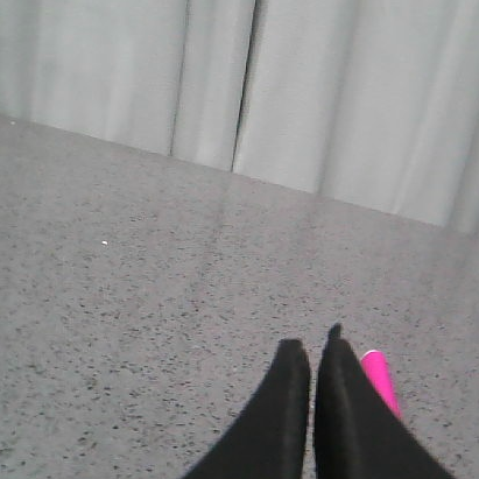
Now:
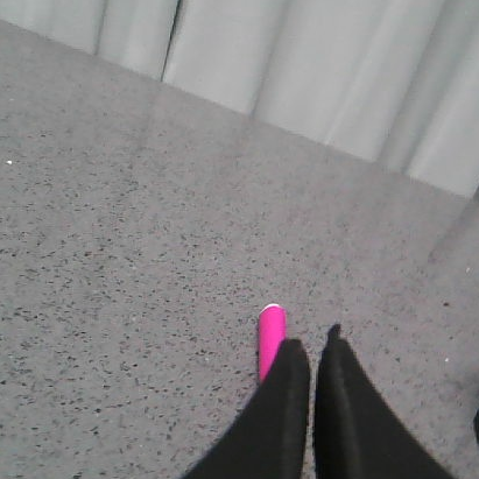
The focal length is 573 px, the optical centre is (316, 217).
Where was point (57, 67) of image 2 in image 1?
[139, 166]
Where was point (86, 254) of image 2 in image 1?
[183, 314]
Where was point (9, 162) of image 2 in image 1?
[105, 242]
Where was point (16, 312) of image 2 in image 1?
[123, 365]
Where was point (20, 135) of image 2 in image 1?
[112, 220]
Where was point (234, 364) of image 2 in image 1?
hidden
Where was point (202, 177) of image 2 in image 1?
[281, 247]
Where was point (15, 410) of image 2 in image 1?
[129, 453]
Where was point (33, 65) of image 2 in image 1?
[118, 167]
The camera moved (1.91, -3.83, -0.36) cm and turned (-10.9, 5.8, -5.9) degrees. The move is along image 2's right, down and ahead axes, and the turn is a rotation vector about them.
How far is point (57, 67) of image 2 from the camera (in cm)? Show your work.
In image 1: (139, 166)
Lens distortion: small
Without the rotation = (139, 166) rotated by (10.9, -5.8, 5.9) degrees = (77, 26)
Parallax in y = 26 - 67 = -41 px
Pixels from centre = 26 - 217 = -191 px
Depth = (focal length * move down - pixels from centre * move ahead) / parallax = (573 * (-3.83) - (-191) * (-0.36)) / (-41) = (-2194.59 - 68.76) / (-41) = -2263.35 / (-41) = 55.2 cm
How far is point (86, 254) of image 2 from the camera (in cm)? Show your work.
In image 1: (183, 314)
Lens distortion: small
Without the rotation = (183, 314) rotated by (10.9, -5.8, 5.9) degrees = (118, 188)
Parallax in y = 188 - 254 = -66 px
Pixels from centre = 188 - 217 = -29 px
Depth = (focal length * move down - pixels from centre * move ahead) / parallax = (573 * (-3.83) - (-29) * (-0.36)) / (-66) = (-2194.59 - 10.44) / (-66) = -2205.03 / (-66) = 33.4 cm
